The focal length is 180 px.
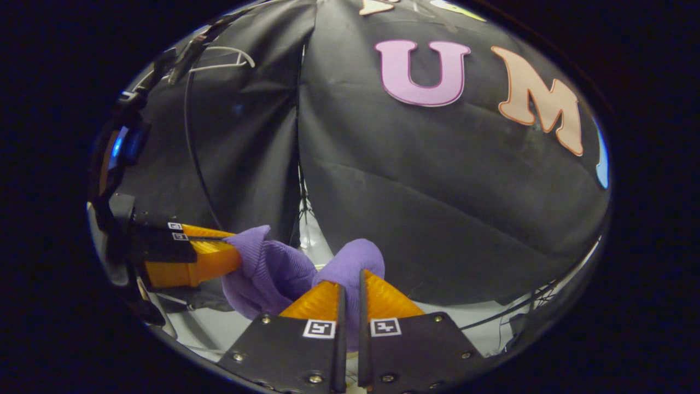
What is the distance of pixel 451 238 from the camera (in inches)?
18.08

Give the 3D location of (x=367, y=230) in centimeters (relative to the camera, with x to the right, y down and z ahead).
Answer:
(5.9, 12.0, 62.4)

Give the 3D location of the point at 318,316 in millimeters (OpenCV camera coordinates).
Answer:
(-18, 72, 76)

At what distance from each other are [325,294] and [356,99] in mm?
569

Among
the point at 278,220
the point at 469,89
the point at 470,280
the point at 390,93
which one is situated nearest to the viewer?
the point at 469,89

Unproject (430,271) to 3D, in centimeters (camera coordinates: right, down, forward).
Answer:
(28.7, 28.9, 54.1)

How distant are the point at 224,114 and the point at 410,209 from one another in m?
0.702

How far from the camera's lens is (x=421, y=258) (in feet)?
1.785

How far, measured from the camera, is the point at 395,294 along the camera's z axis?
0.315 ft

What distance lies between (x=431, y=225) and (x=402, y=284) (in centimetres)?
35.5

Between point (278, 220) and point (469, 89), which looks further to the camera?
point (278, 220)

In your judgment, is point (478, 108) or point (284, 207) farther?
point (284, 207)

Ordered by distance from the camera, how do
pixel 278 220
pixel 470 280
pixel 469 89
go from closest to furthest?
pixel 469 89 < pixel 470 280 < pixel 278 220

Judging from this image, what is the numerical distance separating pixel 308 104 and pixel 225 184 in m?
0.461

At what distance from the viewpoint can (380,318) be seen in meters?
0.073

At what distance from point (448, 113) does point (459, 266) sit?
0.534 m

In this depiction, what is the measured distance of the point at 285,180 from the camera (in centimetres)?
69.9

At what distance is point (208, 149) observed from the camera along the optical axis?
404 millimetres

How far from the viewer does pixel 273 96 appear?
19.35 inches

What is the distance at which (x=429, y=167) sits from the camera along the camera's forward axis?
0.435m

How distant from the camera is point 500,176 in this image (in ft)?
1.075

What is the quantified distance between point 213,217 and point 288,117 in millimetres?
521

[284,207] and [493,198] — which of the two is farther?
[284,207]
